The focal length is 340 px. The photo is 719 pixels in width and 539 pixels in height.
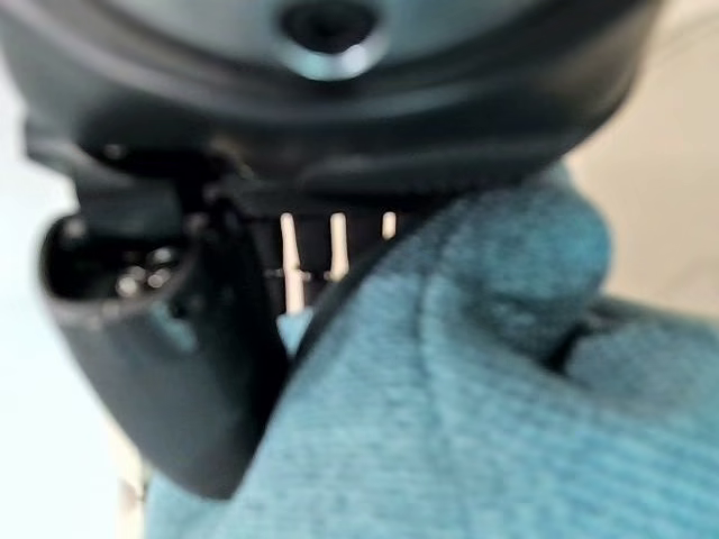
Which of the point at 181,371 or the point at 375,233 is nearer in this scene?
the point at 181,371

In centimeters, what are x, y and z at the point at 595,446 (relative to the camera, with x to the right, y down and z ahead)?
(3.1, 2.1, 4.3)

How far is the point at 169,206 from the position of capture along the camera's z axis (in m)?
0.062

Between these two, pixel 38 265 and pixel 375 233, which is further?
pixel 375 233

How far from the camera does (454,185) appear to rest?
6.6 cm

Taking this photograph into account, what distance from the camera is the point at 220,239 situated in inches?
2.77

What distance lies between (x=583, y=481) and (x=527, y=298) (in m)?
0.029

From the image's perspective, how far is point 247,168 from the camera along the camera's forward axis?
0.202 feet

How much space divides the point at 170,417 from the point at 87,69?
0.065 meters

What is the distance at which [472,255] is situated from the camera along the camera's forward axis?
0.216 ft

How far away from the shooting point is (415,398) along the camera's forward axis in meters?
0.061

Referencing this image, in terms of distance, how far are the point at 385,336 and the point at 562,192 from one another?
0.146 feet

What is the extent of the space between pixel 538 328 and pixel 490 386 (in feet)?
0.055

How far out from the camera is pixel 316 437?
0.067m

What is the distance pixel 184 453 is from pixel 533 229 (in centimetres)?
9.1

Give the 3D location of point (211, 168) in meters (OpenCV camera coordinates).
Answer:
(-0.028, -0.022, 0.066)

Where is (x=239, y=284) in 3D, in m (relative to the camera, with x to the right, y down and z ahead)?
(-0.026, 0.001, 0.074)

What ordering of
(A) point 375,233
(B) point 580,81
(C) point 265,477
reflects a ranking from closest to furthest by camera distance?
(B) point 580,81, (C) point 265,477, (A) point 375,233

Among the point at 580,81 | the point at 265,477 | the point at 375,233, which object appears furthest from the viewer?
the point at 375,233

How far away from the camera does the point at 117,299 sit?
0.208 ft

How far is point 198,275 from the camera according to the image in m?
0.064

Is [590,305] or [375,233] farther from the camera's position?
[375,233]

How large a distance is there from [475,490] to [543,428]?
14 millimetres
